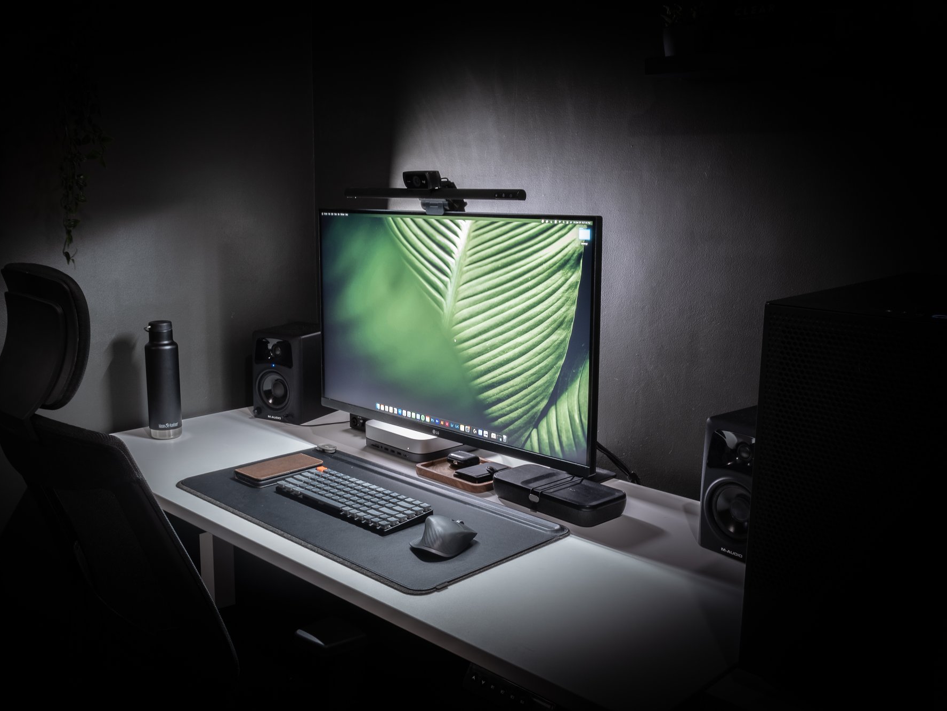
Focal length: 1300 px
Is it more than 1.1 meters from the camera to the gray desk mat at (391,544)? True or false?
true
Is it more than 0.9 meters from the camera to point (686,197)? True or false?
true
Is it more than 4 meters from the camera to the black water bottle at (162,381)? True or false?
false
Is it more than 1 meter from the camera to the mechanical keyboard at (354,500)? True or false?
true
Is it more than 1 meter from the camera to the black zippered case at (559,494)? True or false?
true
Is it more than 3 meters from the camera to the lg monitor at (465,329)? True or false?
false
